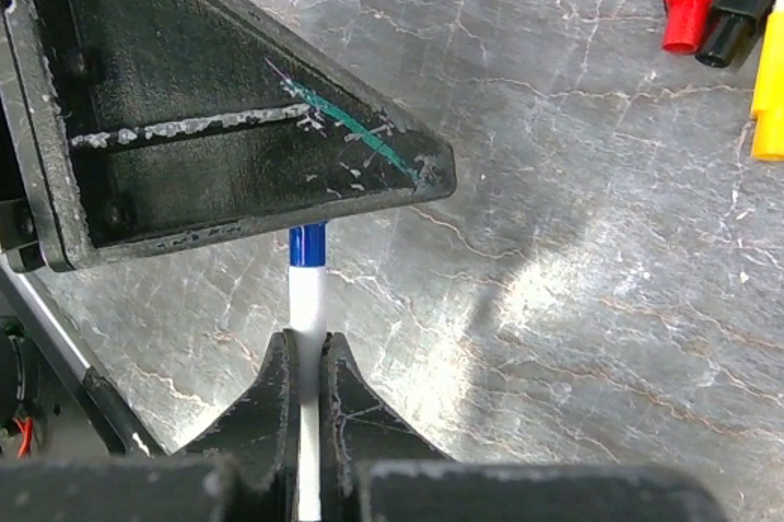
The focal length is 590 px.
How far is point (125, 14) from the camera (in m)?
0.12
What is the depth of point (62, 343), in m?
0.32
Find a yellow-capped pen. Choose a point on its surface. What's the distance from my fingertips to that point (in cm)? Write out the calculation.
Where the fingertips would meet: pixel (313, 352), depth ≈ 14.9 cm
Yellow-capped pen: pixel (777, 104), depth ≈ 14.2 cm
Ahead = object depth - fingertip depth = 14.2 - 14.9 = -0.7 cm
Right of the fingertips ≈ 11.3 cm
Down from the fingertips ≈ -6.1 cm
Total distance = sqrt(ahead^2 + right^2 + down^2) = sqrt((-0.7)^2 + 11.3^2 + (-6.1)^2) = 12.9 cm
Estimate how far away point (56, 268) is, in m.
0.12
